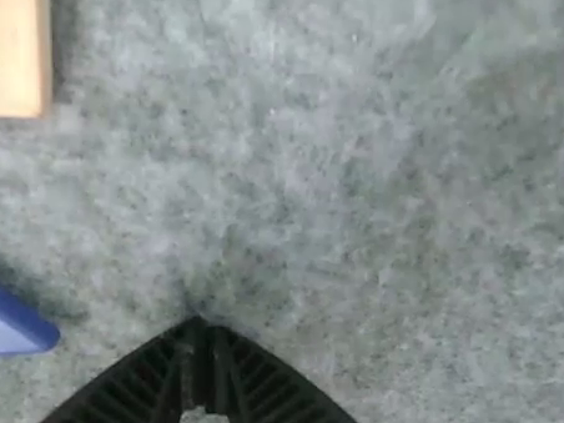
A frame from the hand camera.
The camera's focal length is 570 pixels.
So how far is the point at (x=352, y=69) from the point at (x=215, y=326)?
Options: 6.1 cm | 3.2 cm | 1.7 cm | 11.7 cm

6.1 cm

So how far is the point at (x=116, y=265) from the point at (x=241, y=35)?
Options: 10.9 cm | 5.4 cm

5.4 cm

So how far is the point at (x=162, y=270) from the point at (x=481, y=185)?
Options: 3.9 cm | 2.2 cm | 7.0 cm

7.0 cm

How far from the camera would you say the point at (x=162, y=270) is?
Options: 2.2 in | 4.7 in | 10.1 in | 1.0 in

4.7 in

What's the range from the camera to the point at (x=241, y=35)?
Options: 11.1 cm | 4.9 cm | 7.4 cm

11.1 cm

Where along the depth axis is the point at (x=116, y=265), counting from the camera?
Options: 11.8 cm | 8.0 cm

11.8 cm

